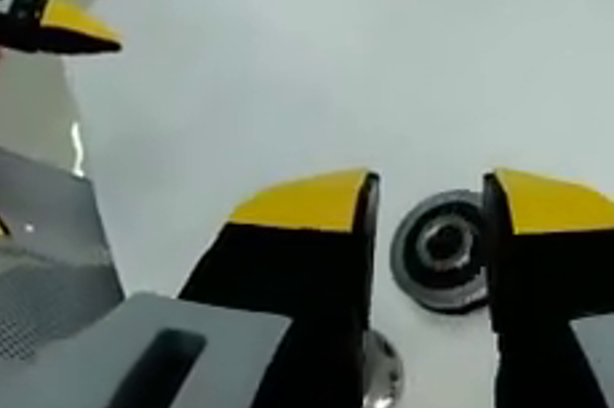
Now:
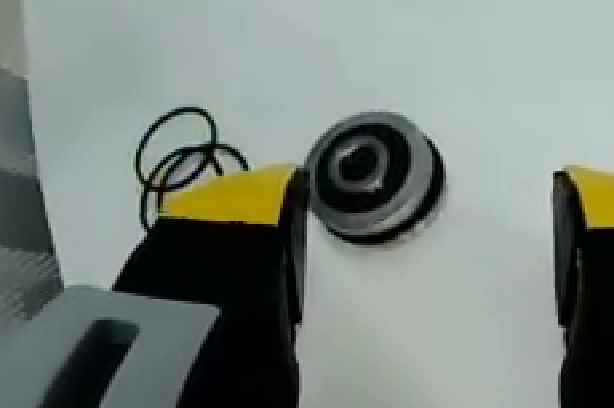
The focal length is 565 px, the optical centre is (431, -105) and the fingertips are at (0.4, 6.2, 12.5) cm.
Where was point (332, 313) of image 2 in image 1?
[430, 380]
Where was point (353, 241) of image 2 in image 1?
[444, 313]
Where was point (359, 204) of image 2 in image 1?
[447, 280]
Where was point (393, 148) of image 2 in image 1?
[477, 225]
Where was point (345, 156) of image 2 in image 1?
[431, 235]
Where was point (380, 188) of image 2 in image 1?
[466, 264]
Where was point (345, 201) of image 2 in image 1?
[434, 278]
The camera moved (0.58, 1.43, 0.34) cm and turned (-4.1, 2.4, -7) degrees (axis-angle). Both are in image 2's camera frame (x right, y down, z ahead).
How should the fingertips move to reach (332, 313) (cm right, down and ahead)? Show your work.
Same point in image 1: (430, 380)
Lens distortion: too large to triangulate
Estimated depth ≈ 13.1 cm
Right of the camera ≈ -2.9 cm
Down from the camera ≈ 12.3 cm
From the fingertips = (right, down, depth) - fingertips = (-2.9, 12.3, 13.1) - (0.4, 6.2, 12.5) = (-3.3, 6.1, 0.6) cm
Between the fingers? no
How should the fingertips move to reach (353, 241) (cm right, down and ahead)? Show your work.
Same point in image 1: (444, 313)
Lens distortion: too large to triangulate
Estimated depth ≈ 14.5 cm
Right of the camera ≈ -2.3 cm
Down from the camera ≈ 10.4 cm
From the fingertips = (right, down, depth) - fingertips = (-2.3, 10.4, 14.5) - (0.4, 6.2, 12.5) = (-2.7, 4.2, 2.0) cm
Between the fingers? no
